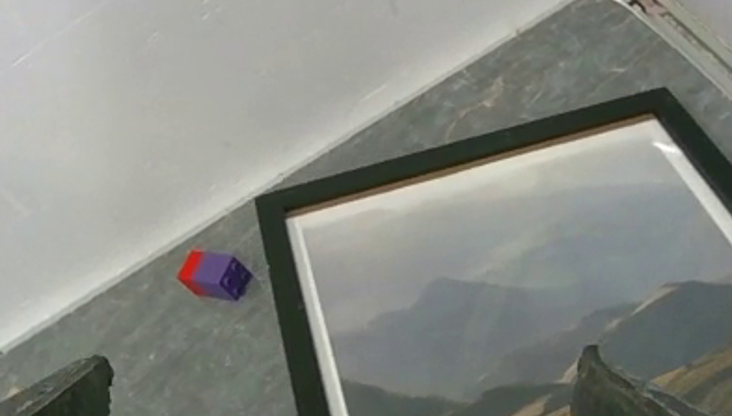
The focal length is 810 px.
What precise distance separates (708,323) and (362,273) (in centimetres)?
28.0

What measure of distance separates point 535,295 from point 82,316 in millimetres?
490

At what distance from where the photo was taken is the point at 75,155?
777 millimetres

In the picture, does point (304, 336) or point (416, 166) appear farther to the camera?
point (416, 166)

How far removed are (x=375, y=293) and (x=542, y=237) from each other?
0.145m

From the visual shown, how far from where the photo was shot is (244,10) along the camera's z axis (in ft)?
2.405

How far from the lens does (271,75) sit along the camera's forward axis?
0.780 metres

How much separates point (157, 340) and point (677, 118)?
1.636 feet

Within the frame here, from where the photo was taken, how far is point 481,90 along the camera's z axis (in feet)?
2.522

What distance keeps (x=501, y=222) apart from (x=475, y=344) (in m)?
0.110

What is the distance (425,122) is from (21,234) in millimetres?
423

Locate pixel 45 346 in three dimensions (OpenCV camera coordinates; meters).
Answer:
(-0.342, 0.147, 0.840)

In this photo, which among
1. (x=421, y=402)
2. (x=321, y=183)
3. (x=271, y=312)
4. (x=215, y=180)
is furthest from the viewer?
(x=215, y=180)

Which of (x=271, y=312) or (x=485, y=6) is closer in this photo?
(x=271, y=312)

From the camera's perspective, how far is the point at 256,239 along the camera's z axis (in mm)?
788

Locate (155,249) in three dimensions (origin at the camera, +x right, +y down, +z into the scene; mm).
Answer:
(-223, 44, 847)

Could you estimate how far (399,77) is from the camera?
0.814 m

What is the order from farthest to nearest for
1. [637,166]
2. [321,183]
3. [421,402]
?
1. [321,183]
2. [637,166]
3. [421,402]

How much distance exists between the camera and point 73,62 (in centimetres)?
72.0

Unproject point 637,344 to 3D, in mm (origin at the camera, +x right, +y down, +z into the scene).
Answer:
(185, 93, 544)

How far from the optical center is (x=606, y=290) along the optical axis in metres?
0.581

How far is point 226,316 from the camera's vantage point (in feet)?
2.423

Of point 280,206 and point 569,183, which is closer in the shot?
point 569,183
